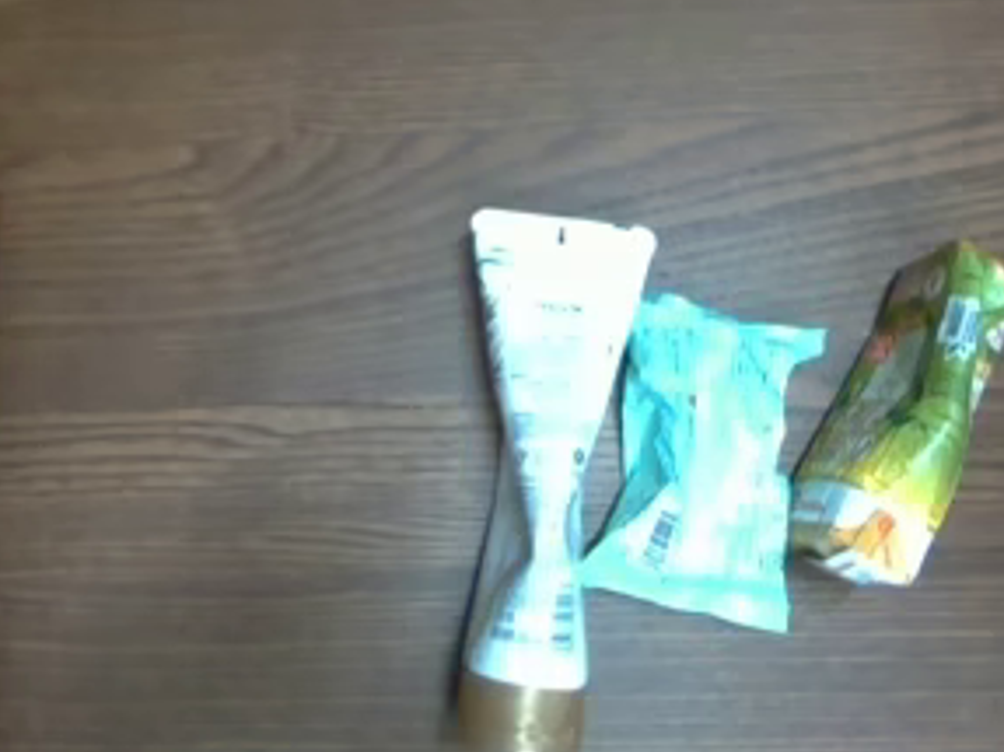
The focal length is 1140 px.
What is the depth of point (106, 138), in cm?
53.3
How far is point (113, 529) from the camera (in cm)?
48.3
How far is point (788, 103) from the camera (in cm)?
52.4
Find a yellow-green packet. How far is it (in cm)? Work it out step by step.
Pixel: (879, 466)
Endpoints: (833, 571), (982, 251)
Span in the image = sqrt((982 - 833)^2 + (571 - 251)^2) = 353 px
Actual span ≈ 13.7 cm
Distance from the camera = focal length * actual span / span in the image = 1140 * 13.7 / 353 = 44.2 cm
